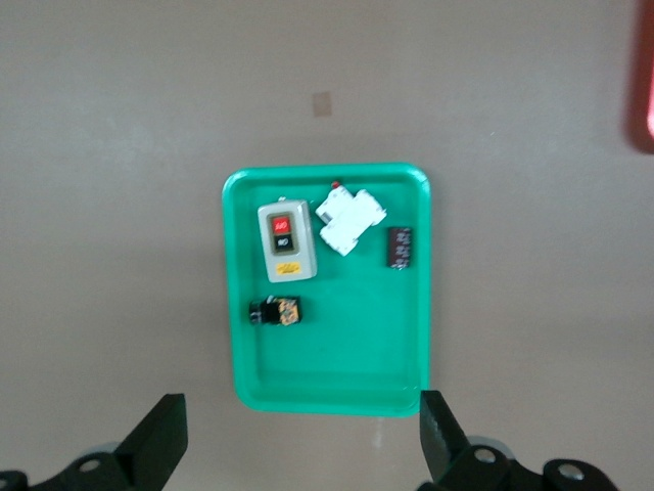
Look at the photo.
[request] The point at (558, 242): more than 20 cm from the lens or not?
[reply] yes
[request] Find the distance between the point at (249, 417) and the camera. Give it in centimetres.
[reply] 58.6
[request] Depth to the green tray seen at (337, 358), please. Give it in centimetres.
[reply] 55.3
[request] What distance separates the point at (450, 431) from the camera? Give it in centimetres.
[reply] 11.8
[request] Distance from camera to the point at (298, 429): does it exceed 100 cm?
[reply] no
